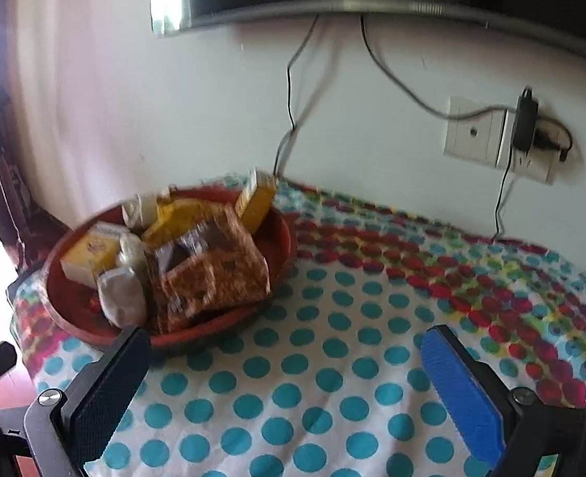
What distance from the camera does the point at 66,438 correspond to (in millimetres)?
51

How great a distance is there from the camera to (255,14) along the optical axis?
373mm

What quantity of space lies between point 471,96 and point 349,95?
0.624ft

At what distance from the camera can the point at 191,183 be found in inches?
29.78

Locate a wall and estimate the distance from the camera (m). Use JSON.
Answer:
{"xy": [210, 114], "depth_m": 0.627}

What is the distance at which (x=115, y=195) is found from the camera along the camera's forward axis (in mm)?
1002

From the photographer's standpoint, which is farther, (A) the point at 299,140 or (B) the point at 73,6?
(B) the point at 73,6

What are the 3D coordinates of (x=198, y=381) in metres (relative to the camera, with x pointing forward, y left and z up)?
(0.253, 0.082, -0.126)

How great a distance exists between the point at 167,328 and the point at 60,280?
0.191m

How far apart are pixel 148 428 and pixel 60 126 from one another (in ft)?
4.515

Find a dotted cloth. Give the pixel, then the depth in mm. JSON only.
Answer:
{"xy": [314, 455], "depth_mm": 199}

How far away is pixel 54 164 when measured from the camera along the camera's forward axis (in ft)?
4.144

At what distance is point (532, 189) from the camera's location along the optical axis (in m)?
0.379

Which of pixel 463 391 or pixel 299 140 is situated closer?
pixel 463 391

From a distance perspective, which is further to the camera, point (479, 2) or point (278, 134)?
point (278, 134)

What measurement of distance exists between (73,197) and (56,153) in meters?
0.239

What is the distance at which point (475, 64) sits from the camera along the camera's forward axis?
346 mm

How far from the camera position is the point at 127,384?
0.272ft

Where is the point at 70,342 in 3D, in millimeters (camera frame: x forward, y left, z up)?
(272, 238, -112)
